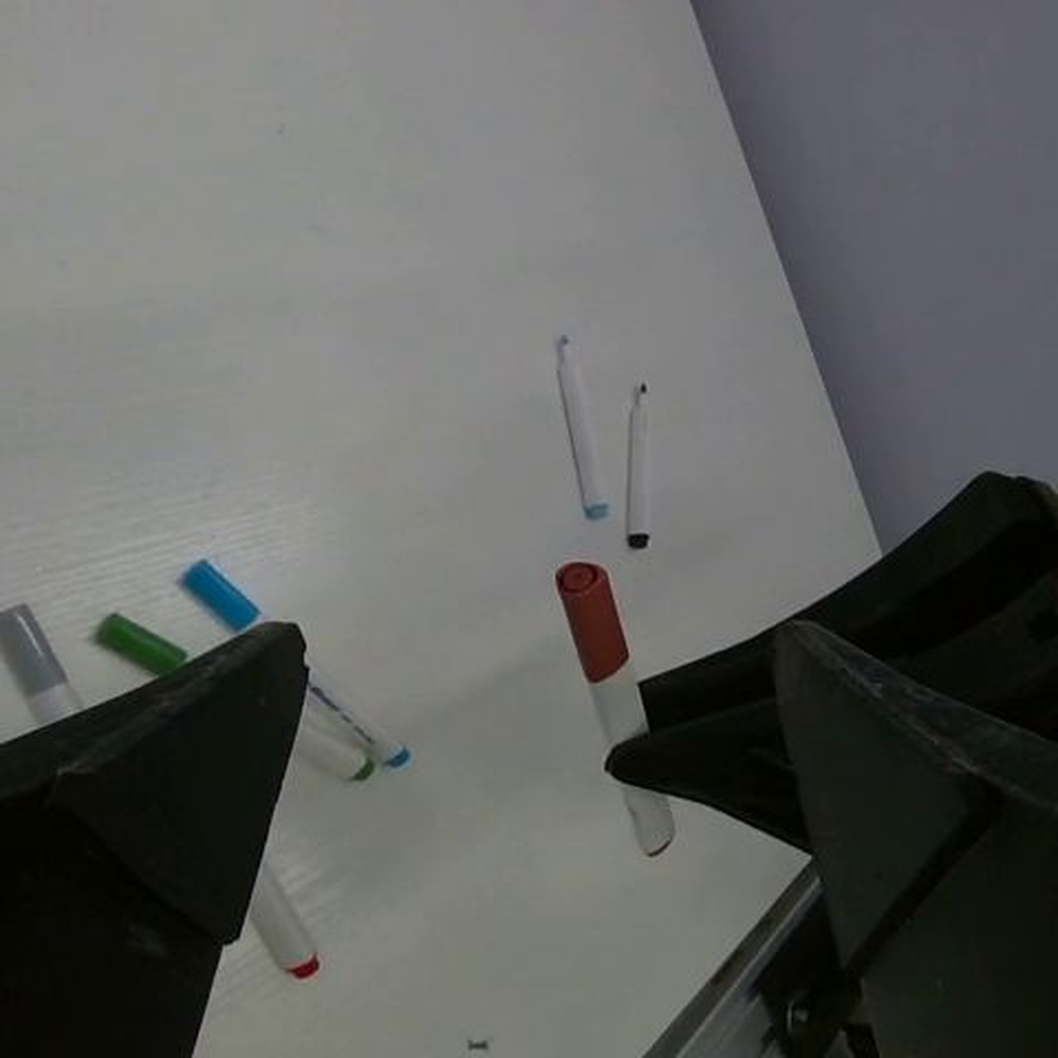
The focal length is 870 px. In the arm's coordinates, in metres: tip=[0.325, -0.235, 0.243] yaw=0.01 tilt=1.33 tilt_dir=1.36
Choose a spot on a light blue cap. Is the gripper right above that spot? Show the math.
Light blue cap: at (203, 578)
Going straight down, the gripper lands at: (127, 753)
Error right in the image ≈ 0.015 m
Error up in the image ≈ 0.068 m
Image right, in the arm's axes = (cos(yaw), sin(yaw)) = (cos(0.01), sin(0.01)) = (1.000, 0.010)
Image up, in the arm's axes = (-sin(yaw), cos(yaw)) = (-0.010, 1.000)
Move = error right * image right + error up * image up = 0.015 * (1.000, 0.010) + 0.068 * (-0.010, 1.000) = (0.014, 0.068) m
Target = tip + move = (0.325, -0.235) + (0.014, 0.068) = (0.339, -0.167) m
Distance to move = sqrt(0.014^2 + 0.068^2) = 0.069 m
Lined up (within 0.02 m)? 0.069 >= 0.02, so no
